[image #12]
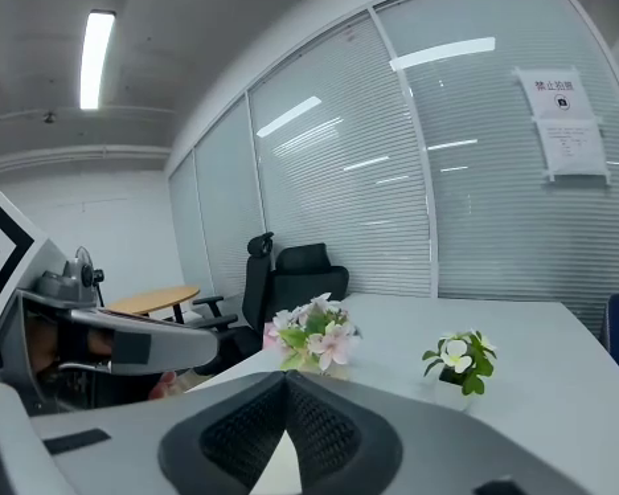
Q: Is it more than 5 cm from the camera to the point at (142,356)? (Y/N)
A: Y.
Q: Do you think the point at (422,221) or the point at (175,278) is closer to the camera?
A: The point at (422,221).
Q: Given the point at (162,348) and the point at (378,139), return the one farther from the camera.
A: The point at (378,139).
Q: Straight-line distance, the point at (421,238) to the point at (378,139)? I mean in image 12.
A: About 53 cm.
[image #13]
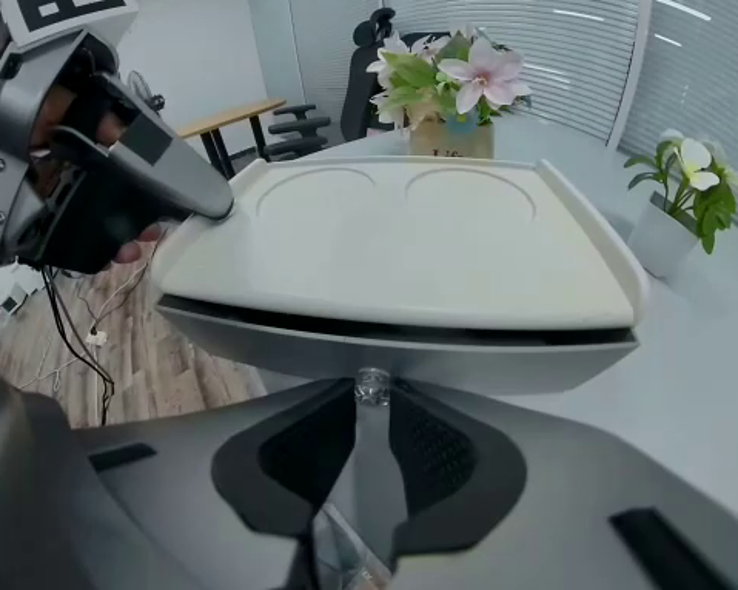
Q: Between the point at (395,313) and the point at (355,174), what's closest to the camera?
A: The point at (395,313).
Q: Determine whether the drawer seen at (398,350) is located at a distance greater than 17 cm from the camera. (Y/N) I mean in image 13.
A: N.
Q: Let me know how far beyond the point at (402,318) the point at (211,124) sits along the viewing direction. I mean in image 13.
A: About 89 cm.
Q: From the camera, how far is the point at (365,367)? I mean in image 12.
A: About 44 cm.
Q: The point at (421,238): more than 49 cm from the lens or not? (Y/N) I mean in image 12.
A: Y.
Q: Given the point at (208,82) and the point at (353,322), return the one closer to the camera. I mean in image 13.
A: The point at (353,322).
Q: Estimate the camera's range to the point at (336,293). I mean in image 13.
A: About 9 cm.
